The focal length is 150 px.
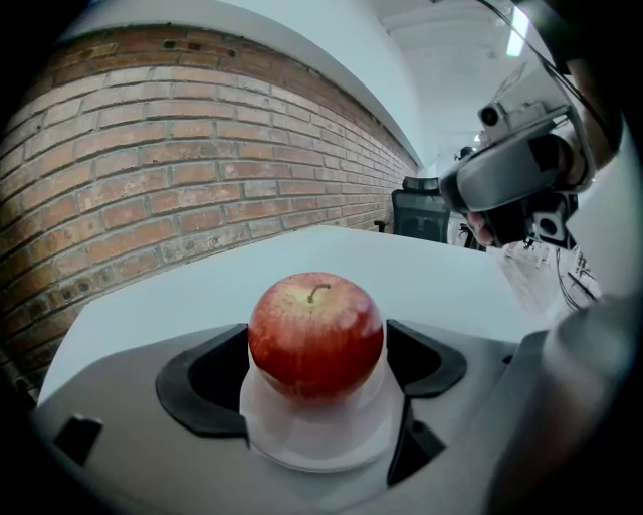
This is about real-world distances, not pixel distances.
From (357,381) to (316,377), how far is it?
2.7cm

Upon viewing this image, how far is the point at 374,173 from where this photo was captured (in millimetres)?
950

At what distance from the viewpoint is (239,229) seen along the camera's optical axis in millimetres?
393

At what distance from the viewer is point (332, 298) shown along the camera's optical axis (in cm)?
8.8

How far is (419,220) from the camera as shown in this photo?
108.4 centimetres

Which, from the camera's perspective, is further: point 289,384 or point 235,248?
point 235,248

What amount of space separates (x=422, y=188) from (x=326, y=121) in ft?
3.125

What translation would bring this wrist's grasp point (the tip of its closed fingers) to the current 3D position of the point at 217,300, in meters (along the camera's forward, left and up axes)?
(0.078, 0.156, -0.010)

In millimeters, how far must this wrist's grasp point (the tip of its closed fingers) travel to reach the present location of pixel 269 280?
158

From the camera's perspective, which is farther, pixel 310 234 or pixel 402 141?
pixel 402 141

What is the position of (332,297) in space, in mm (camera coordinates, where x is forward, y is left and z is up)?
(89, -7, -25)

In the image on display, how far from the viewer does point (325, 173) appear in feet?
1.958

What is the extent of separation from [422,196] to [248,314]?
4.501ft

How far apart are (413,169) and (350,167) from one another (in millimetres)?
1958

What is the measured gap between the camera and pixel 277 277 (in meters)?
0.246

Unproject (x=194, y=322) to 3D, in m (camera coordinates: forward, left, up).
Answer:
(0.145, 0.155, -0.082)

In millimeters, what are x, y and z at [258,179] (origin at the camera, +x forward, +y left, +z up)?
(400, 183, 224)

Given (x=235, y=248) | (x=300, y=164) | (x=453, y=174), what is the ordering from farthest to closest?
(x=300, y=164)
(x=235, y=248)
(x=453, y=174)

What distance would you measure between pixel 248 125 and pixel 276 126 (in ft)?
0.323

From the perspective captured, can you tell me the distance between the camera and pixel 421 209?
106.5 centimetres

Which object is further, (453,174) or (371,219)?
(371,219)

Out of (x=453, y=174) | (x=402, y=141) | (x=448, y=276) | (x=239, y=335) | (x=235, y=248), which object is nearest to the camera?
(x=453, y=174)

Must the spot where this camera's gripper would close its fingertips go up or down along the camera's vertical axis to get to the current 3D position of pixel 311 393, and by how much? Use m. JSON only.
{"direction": "down", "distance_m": 0.023}

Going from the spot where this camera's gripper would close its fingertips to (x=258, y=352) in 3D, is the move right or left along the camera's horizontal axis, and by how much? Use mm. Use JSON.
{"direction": "left", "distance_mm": 43}

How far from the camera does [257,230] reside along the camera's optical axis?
43.6cm

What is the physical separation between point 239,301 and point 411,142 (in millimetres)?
1862

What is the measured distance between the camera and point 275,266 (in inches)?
11.25
